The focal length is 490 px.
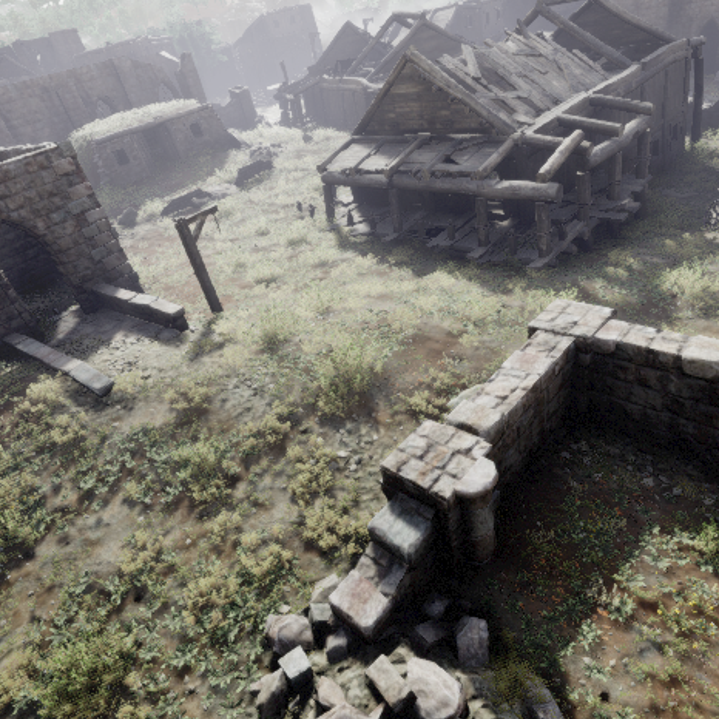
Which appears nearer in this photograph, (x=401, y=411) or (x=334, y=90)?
(x=401, y=411)

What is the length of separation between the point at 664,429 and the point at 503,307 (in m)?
5.88

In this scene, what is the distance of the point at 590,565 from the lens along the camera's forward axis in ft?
26.5

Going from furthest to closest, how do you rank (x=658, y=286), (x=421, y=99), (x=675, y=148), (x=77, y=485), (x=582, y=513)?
(x=675, y=148) > (x=421, y=99) > (x=658, y=286) > (x=77, y=485) > (x=582, y=513)

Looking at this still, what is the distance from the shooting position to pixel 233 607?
26.2ft

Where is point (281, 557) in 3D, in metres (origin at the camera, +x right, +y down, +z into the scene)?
(-1.38, 3.50, 8.78)

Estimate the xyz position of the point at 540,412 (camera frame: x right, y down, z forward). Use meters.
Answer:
(3.47, 1.02, 9.48)

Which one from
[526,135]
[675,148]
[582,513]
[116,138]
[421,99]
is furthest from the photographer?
[116,138]

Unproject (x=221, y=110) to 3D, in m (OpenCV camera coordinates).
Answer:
(-11.94, -21.53, 42.32)

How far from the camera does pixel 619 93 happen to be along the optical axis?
68.0 feet

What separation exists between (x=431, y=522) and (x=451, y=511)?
357 millimetres

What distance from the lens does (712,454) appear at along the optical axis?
929cm

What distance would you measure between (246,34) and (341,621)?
86084 mm

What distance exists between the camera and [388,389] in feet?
40.0

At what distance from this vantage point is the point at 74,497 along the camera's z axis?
10.3 meters

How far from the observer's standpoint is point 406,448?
26.5 feet

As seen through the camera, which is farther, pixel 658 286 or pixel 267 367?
pixel 658 286

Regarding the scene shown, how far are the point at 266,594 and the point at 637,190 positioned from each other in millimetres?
19210

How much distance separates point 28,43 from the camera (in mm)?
65640

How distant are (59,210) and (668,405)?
59.0 feet

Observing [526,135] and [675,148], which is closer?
[526,135]

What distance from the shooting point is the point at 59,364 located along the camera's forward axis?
13189mm

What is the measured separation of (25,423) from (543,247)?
51.5 feet
